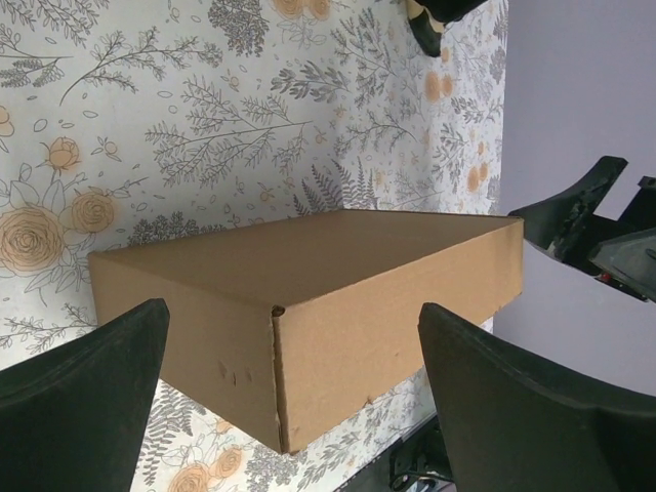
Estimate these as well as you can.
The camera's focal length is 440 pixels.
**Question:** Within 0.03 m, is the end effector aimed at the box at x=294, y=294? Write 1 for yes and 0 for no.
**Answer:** 1

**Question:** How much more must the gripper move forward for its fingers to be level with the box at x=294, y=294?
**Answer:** Approx. 0.7 in

